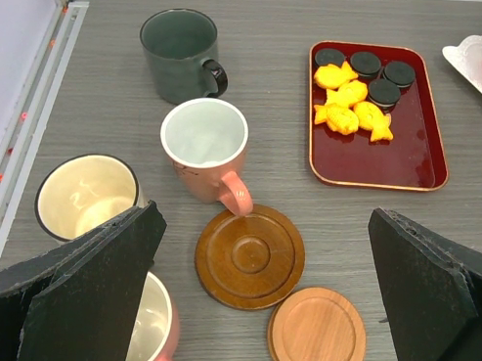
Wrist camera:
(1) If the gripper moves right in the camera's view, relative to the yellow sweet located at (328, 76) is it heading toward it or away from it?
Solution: toward it
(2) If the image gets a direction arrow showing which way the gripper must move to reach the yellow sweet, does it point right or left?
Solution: right
